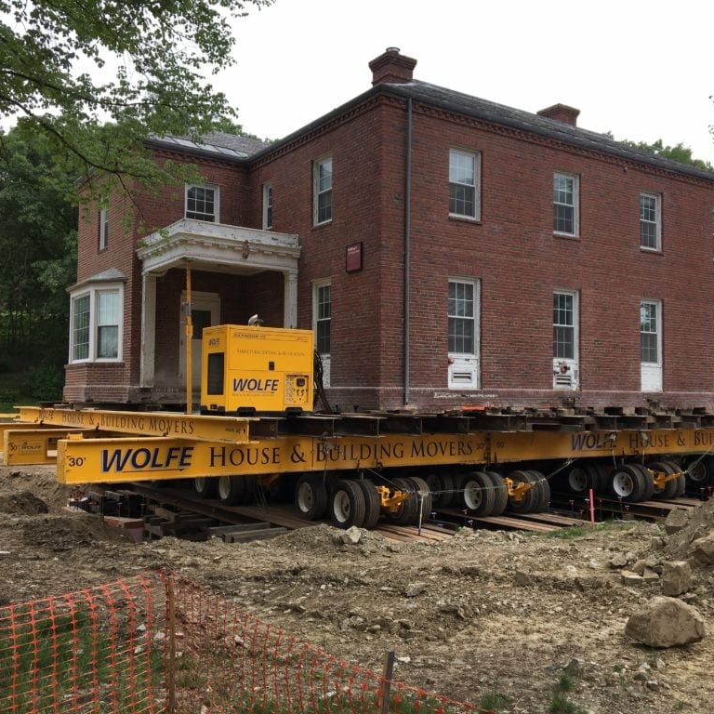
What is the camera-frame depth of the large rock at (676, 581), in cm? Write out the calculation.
Opposite edges: (676, 560), (676, 597)
Physical span across the line of sight ≈ 33.5 cm
Span in the image = 597 - 560 = 37 px
Focal length ≈ 750 px
Distance from the camera = focal length × physical span / span in the image = 750 × 33.5 / 37 = 679.1 cm
